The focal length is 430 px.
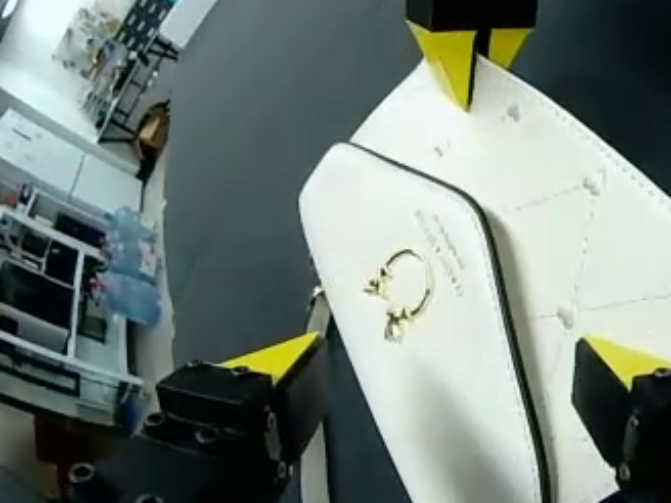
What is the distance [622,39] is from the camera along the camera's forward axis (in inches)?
6.62

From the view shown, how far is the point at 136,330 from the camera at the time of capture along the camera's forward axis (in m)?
3.459

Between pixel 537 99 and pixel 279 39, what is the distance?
0.493m

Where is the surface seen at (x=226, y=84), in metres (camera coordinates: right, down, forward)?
(-0.189, -0.259, 0.656)

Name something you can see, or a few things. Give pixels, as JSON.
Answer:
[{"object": "bag", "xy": [489, 319]}]

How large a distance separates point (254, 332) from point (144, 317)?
3.113 metres

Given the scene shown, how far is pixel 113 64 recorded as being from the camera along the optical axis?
4.458 meters

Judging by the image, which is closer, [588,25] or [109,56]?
[588,25]

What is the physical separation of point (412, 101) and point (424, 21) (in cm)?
4.5

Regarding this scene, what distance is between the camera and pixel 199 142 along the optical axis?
25.78 inches

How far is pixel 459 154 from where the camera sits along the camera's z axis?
0.559 feet

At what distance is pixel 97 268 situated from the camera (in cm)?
356.6

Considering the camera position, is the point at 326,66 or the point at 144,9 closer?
the point at 326,66

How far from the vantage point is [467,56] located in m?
0.162

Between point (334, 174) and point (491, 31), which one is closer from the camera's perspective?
point (491, 31)

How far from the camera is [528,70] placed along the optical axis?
21.2 cm

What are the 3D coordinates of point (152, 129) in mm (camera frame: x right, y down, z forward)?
(-2272, -1338, 4758)

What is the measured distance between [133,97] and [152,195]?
4.609 feet
